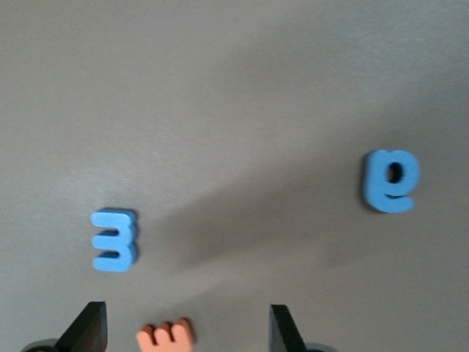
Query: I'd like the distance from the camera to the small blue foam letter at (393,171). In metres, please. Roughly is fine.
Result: 0.19 metres or so.
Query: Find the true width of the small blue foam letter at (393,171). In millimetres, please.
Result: About 26 millimetres, judging by the image.
